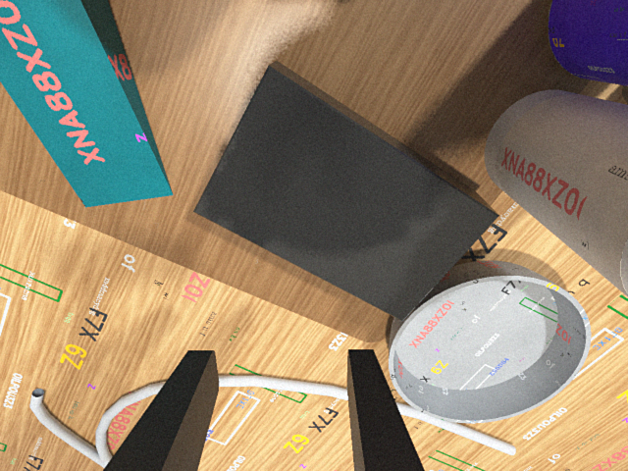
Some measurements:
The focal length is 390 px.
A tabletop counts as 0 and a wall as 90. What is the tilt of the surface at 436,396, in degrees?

approximately 77 deg

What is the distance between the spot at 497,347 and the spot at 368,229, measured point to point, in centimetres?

approximately 13cm

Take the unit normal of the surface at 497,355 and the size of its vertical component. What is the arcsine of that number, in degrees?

approximately 90 deg

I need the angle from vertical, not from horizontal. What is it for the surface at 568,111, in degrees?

approximately 0 deg

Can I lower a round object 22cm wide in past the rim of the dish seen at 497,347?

no

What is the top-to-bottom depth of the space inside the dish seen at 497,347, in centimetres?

approximately 2cm

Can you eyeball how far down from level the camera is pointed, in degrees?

approximately 63 deg

